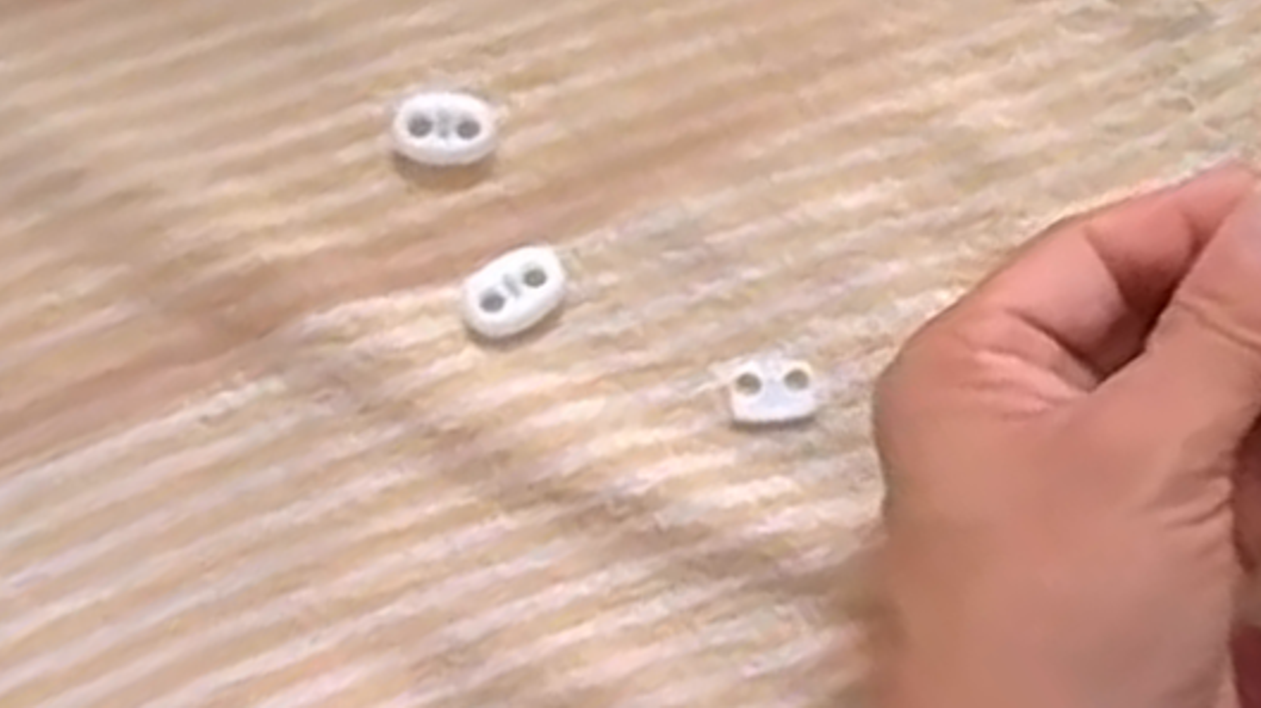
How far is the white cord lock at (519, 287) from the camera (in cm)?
37.0
